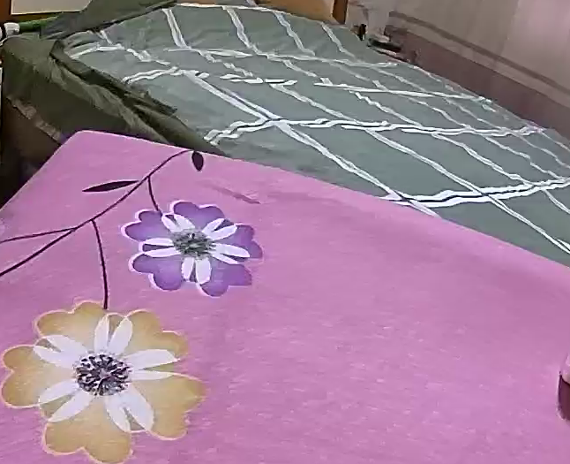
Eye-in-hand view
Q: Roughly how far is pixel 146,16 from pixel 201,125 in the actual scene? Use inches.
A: Approx. 34.6in
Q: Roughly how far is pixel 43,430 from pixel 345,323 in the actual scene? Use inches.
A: Approx. 5.3in
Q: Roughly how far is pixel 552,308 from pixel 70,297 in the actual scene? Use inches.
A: Approx. 10.2in
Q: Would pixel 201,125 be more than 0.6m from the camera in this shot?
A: Yes
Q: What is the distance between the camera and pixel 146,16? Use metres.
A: Approx. 1.676m
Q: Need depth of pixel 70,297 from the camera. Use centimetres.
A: Approx. 21.0cm
